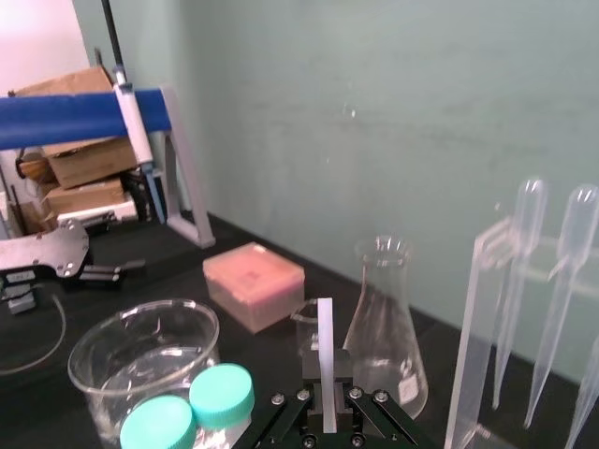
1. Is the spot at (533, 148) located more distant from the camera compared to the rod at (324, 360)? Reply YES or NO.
YES
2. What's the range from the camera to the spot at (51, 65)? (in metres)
2.098 metres
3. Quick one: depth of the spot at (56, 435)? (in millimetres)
317 millimetres
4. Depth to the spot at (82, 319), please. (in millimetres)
477 millimetres
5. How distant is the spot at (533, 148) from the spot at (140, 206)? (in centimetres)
164.7 centimetres
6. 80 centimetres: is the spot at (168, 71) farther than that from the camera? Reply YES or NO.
YES
